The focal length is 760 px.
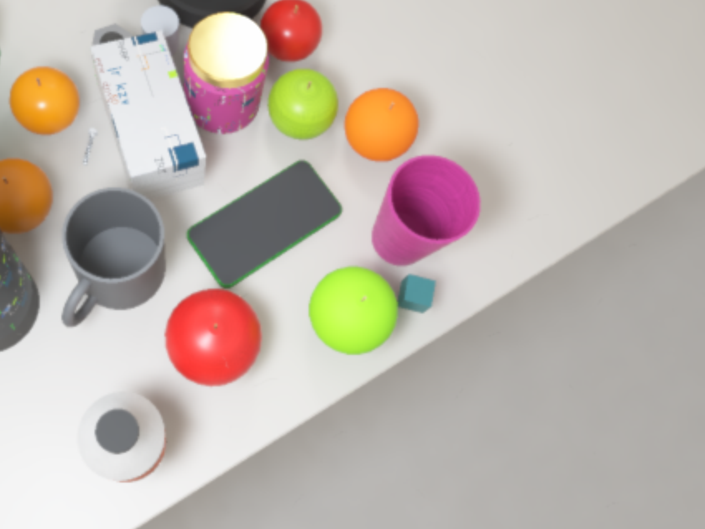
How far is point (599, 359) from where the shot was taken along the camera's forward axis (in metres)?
1.548

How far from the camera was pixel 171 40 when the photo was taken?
728mm

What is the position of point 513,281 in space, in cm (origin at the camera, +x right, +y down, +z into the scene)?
(15.4, 1.5, 76.2)

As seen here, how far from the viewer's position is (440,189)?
69.9 centimetres

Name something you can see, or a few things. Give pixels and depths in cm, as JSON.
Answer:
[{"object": "block", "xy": [415, 294], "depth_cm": 70.8}, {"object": "cylinder", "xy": [163, 24], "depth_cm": 71.9}, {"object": "mug", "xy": [113, 249], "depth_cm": 67.9}, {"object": "jar", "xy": [224, 72], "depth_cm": 64.6}]

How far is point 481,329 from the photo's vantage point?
151.3 centimetres

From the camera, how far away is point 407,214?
0.754 m

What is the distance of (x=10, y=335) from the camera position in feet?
2.003

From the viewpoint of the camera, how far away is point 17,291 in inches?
22.27

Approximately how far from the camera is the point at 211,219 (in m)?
0.704
